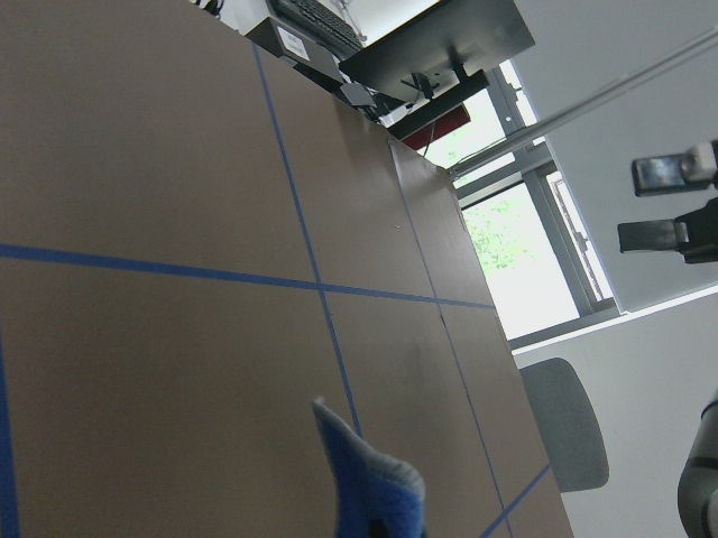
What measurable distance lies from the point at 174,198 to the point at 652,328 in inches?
92.46

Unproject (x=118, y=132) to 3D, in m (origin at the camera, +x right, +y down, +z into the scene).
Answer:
(-0.228, -0.132, 0.492)

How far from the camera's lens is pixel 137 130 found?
1.690 ft

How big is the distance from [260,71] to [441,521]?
70.3 centimetres

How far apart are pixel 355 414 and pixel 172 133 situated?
0.389m

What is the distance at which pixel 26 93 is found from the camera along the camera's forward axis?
1.390ft

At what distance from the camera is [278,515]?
0.482 metres

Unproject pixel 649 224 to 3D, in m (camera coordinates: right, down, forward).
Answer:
(0.239, -0.039, 0.430)

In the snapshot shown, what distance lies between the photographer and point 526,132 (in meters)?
1.357

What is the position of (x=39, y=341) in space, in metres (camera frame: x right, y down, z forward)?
(-0.220, 0.048, 0.359)

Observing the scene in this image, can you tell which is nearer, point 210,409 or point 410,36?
point 210,409

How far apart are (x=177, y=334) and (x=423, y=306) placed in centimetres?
57.3

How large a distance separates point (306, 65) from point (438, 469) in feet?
2.571

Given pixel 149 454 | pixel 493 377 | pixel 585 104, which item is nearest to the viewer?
pixel 149 454

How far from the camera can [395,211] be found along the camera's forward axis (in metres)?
1.023

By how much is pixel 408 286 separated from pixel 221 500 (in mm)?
570

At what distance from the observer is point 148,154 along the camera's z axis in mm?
516

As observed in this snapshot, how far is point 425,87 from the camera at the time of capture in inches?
47.58

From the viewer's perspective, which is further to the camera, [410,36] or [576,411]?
[576,411]

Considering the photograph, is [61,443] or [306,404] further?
[306,404]

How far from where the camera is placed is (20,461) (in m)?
0.322

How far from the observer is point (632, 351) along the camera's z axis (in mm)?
2349

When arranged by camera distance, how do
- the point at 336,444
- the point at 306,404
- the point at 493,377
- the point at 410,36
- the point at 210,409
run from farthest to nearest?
the point at 493,377, the point at 410,36, the point at 306,404, the point at 210,409, the point at 336,444
